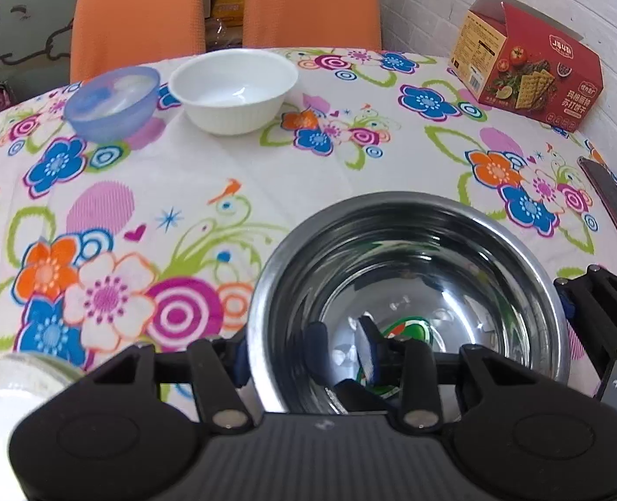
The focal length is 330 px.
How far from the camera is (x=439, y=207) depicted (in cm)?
15.1

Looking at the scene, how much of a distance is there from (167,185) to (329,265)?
0.160m

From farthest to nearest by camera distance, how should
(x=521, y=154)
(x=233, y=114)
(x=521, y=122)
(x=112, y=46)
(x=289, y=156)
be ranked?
1. (x=112, y=46)
2. (x=521, y=122)
3. (x=521, y=154)
4. (x=289, y=156)
5. (x=233, y=114)

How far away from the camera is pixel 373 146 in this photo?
0.287 metres

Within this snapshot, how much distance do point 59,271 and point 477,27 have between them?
56.0 cm

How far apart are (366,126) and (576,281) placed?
0.242m

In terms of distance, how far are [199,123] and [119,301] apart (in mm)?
161

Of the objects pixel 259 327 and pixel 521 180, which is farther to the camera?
pixel 521 180

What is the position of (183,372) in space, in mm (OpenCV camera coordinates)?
(-39, 37, 90)

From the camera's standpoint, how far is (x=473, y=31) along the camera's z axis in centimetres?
35.3

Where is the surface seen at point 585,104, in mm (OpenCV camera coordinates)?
(447, -239, 343)

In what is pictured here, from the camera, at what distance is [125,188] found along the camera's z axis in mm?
231

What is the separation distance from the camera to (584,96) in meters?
0.331

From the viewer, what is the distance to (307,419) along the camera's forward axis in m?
0.061

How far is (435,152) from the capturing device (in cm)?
29.6

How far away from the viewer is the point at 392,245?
0.525 feet

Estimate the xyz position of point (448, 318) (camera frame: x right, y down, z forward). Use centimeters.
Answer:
(7.5, 3.7, 16.2)

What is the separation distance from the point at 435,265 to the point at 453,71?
42.9 cm

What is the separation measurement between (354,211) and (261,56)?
233mm

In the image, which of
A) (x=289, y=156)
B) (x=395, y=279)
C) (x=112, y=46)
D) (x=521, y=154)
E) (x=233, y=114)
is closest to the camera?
(x=395, y=279)

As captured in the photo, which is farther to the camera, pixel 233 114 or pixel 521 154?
pixel 521 154

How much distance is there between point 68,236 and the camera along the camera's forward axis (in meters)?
0.201

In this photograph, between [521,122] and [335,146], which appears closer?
[335,146]
